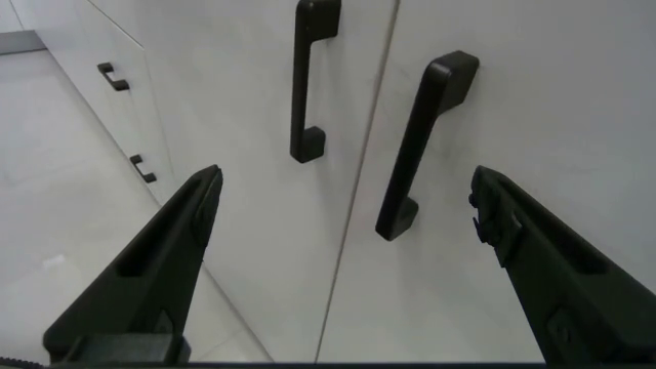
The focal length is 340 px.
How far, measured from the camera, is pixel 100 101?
3.017 ft

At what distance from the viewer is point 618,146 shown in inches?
3.81

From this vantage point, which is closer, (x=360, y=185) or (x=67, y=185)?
(x=360, y=185)

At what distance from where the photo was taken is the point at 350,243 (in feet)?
0.772

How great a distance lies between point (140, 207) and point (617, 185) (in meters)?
1.019

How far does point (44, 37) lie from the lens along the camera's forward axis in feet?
4.137

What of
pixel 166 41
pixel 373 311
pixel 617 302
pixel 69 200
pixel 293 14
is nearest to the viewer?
pixel 617 302

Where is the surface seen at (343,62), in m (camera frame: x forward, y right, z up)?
(0.173, 0.010, 0.064)

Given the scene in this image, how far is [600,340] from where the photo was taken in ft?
0.210

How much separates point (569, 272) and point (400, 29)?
0.358ft

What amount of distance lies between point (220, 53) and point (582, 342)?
0.958ft

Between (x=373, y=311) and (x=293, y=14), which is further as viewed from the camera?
(x=373, y=311)

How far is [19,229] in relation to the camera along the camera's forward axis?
0.856 metres

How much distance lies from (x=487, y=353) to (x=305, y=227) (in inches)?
6.19

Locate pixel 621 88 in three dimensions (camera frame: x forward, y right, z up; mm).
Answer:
(91, 82, 27)

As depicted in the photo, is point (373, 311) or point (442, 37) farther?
point (373, 311)

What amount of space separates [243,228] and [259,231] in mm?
52

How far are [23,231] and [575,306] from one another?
113.7 centimetres

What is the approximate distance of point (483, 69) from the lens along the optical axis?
119mm

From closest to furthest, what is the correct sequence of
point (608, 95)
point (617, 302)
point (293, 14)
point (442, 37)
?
point (617, 302) → point (608, 95) → point (442, 37) → point (293, 14)

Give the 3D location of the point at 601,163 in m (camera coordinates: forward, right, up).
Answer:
(0.102, 0.085, 0.007)

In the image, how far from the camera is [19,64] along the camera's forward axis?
1447mm

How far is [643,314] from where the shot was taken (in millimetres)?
64
